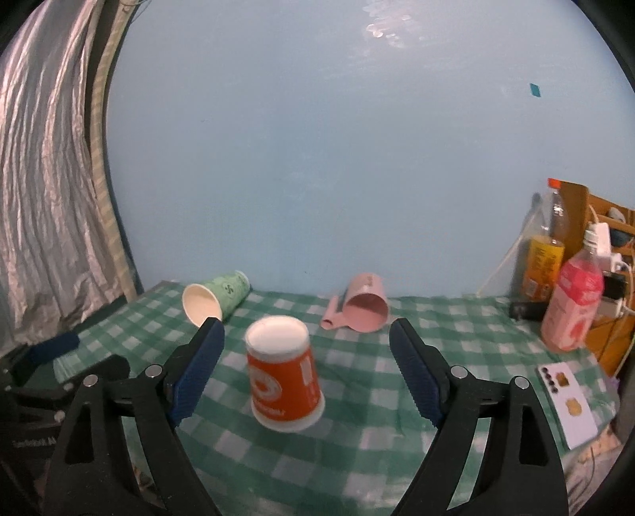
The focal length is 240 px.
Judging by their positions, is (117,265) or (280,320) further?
(117,265)

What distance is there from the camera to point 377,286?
0.388 metres

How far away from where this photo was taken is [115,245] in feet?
1.763

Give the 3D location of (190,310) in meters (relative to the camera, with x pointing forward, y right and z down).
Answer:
(0.405, -0.215, 0.096)

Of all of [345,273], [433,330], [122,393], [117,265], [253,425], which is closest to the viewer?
[122,393]

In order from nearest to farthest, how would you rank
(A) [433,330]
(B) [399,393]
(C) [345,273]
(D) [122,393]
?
(D) [122,393]
(B) [399,393]
(A) [433,330]
(C) [345,273]

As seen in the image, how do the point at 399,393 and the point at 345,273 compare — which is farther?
the point at 345,273

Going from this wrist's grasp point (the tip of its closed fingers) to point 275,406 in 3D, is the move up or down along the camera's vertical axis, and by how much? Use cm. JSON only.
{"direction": "down", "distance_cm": 10.8}

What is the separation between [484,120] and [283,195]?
1.416ft

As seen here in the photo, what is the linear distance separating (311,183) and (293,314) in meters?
0.244

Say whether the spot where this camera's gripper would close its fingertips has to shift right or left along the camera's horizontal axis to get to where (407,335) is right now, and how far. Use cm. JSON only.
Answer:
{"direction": "right", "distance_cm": 4.1}

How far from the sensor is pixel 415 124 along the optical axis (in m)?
0.362

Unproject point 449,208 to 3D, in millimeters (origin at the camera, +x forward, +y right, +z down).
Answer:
(400, 266, -93)

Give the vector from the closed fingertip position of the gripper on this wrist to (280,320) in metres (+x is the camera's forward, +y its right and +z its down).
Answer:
(0.108, -0.029, 0.026)

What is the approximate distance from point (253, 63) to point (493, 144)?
19.73 inches

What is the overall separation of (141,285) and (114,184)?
0.335 metres

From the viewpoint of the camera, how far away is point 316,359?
12.86 inches

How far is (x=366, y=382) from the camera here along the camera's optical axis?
278 millimetres

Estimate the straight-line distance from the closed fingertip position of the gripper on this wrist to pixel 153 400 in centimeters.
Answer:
8.9

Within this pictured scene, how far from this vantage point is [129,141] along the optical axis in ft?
1.624

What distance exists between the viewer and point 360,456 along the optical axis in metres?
0.178

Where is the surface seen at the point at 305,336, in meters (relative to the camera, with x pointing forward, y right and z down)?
(0.214, -0.002, 0.071)

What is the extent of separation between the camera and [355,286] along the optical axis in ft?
1.310

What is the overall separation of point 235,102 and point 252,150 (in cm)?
11.6

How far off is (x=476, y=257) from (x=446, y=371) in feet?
1.497

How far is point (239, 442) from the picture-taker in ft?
0.646

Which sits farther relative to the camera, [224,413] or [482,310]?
[482,310]
